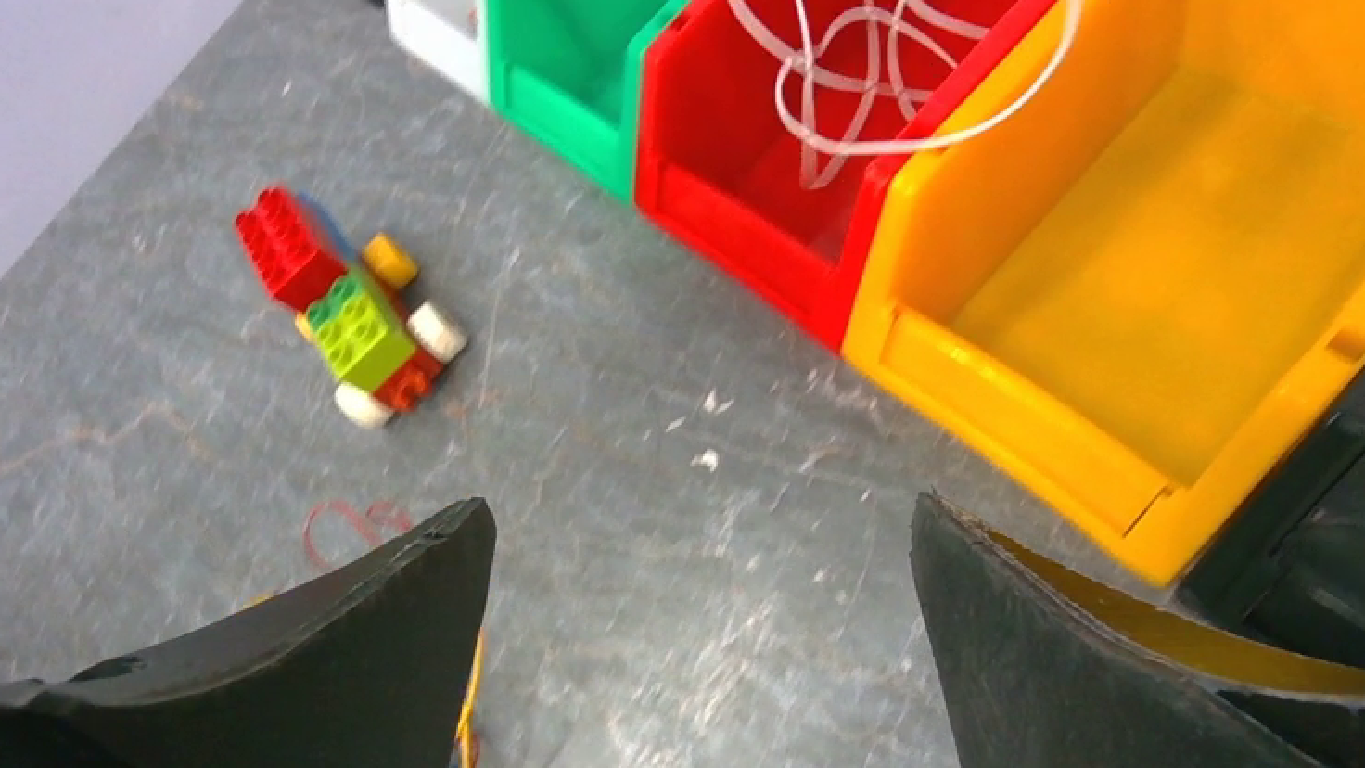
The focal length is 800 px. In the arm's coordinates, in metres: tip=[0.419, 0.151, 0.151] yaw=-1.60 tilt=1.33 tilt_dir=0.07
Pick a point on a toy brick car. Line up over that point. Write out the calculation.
Toy brick car: pixel (384, 345)
Going straight down, the gripper lands at: (851, 634)
Gap right in the picture ≈ -0.189 m
Gap up in the picture ≈ 0.130 m
Picture right, in the arm's axes = (cos(yaw), sin(yaw)) = (cos(-1.60), sin(-1.60)) = (-0.029, -1.000)
Picture up, in the arm's axes = (-sin(yaw), cos(yaw)) = (1.000, -0.029)
Move = gap right · picture right + gap up · picture up = -0.189 · (-0.029, -1.000) + 0.130 · (1.000, -0.029) = (0.135, 0.185) m
Target = tip + move = (0.419, 0.151) + (0.135, 0.185) = (0.554, 0.336) m
Distance to move = √(0.135² + 0.185²) = 0.229 m
Lined up to begin with (within 0.02 m)? 0.229 ≥ 0.02, so no
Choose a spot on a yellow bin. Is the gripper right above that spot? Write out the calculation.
Yellow bin: pixel (1154, 260)
Going straight down, the gripper lands at: (851, 634)
Gap right in the picture ≈ 0.116 m
Gap up in the picture ≈ 0.117 m
Picture right, in the arm's axes = (cos(yaw), sin(yaw)) = (cos(-1.60), sin(-1.60)) = (-0.029, -1.000)
Picture up, in the arm's axes = (-sin(yaw), cos(yaw)) = (1.000, -0.029)
Move = gap right · picture right + gap up · picture up = 0.116 · (-0.029, -1.000) + 0.117 · (1.000, -0.029) = (0.114, -0.119) m
Target = tip + move = (0.419, 0.151) + (0.114, -0.119) = (0.533, 0.032) m
Distance to move = √(0.114² + (-0.119)²) = 0.165 m
Lined up (within 0.02 m)? 0.165 ≥ 0.02, so no
